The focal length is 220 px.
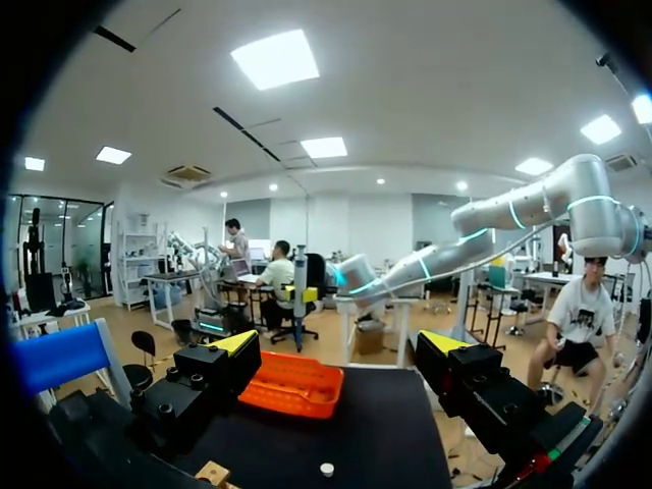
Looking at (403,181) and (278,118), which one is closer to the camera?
(278,118)

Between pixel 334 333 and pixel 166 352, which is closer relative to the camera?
pixel 166 352

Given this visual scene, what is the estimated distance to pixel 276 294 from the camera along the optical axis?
238.9 centimetres

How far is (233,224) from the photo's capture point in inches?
109.40

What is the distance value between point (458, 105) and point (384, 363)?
9.211ft

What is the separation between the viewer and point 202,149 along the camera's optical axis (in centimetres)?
249.9

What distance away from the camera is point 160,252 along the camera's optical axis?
3717 mm

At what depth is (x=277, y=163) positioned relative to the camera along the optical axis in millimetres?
3486

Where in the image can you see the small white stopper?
(326,470)

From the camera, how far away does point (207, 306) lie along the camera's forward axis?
8.399 ft

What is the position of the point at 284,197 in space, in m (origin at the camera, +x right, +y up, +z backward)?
(-1.371, 1.532, -5.540)

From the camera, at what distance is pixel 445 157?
2995 millimetres

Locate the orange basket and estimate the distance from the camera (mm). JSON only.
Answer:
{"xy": [293, 383], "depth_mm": 519}

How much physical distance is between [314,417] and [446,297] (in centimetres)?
490.7

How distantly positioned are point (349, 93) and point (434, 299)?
4207 mm

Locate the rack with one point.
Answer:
[215, 475]

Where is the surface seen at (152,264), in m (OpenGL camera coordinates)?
(-4.012, -0.217, -3.458)

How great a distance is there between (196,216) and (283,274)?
4323mm

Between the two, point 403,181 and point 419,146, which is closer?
point 419,146

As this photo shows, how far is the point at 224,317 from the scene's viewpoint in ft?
7.468
